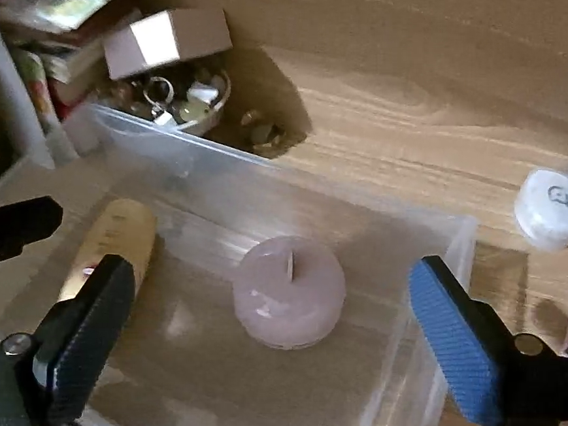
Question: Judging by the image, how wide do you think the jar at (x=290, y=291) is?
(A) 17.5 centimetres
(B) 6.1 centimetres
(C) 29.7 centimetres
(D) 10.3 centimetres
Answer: (B) 6.1 centimetres

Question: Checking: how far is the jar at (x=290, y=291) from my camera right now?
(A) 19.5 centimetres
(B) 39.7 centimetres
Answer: (A) 19.5 centimetres

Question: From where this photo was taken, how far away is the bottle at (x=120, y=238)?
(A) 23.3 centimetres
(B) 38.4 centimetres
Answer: (A) 23.3 centimetres

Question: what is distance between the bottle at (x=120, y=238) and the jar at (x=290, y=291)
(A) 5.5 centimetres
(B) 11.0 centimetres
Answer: (B) 11.0 centimetres

